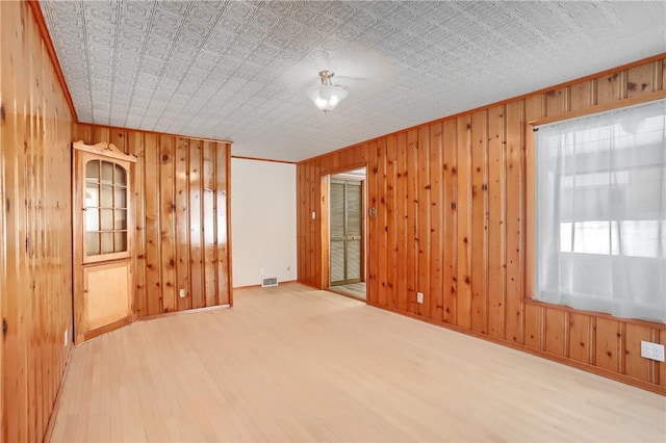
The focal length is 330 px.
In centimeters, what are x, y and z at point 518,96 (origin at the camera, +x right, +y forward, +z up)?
(177, 312, 119)

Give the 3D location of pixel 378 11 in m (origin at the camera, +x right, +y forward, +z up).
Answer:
(0.26, 1.85, 1.18)

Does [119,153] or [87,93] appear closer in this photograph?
[87,93]

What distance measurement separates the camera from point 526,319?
3.12 metres

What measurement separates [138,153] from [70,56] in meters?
2.07

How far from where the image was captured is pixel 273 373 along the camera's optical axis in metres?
2.72

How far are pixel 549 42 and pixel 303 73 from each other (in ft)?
5.67

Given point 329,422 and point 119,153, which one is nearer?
point 329,422

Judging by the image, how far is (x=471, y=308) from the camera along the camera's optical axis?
11.7 ft

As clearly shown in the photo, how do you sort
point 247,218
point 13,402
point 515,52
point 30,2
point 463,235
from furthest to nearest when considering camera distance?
point 247,218 > point 463,235 > point 515,52 > point 30,2 > point 13,402

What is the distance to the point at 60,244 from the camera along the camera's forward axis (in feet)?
8.54

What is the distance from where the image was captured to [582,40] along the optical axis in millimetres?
2143

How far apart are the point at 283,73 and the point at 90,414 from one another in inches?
109

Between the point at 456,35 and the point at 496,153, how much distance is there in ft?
5.24

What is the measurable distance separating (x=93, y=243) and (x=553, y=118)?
483cm

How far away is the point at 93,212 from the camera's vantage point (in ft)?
12.1

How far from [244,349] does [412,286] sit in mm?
2204

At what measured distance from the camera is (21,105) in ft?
4.88

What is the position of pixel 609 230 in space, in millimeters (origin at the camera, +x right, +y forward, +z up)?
(2171, 2574, -70)

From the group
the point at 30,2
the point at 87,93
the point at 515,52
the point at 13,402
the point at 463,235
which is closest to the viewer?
the point at 13,402

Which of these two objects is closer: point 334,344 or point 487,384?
point 487,384

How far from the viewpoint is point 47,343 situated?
2049mm

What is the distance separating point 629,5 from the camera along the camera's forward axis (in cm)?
180
